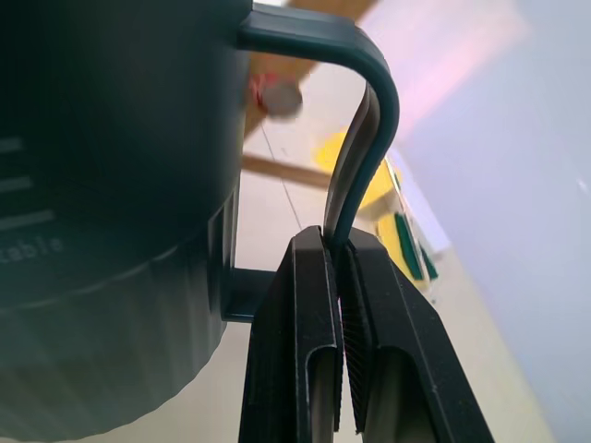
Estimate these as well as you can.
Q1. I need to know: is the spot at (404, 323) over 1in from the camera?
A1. yes

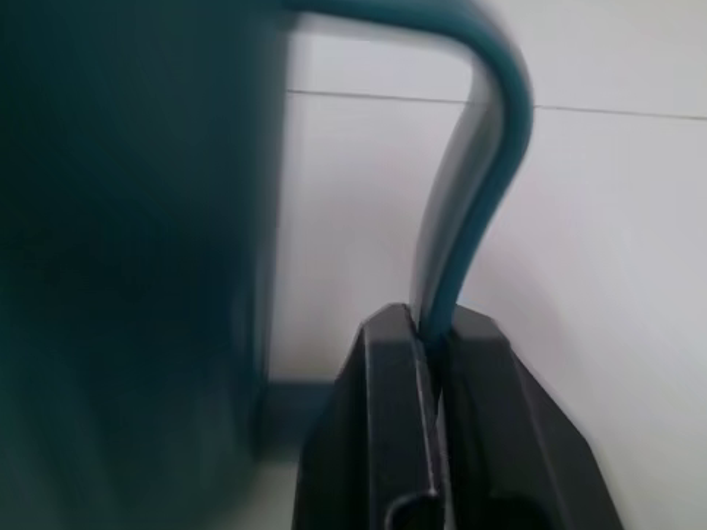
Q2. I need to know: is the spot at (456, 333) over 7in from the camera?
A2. no

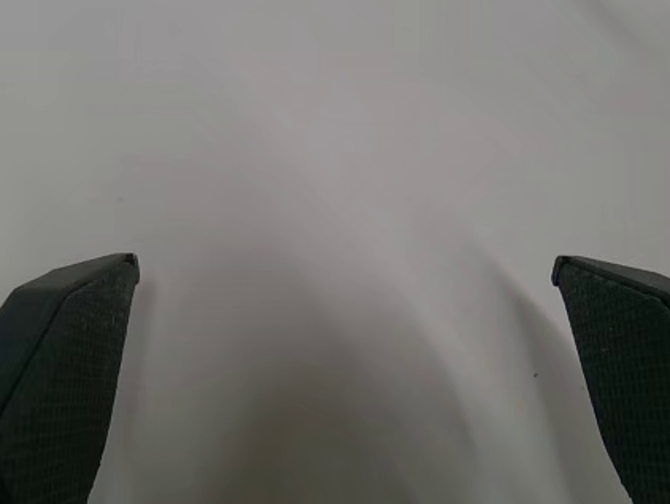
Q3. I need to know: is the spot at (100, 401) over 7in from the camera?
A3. no

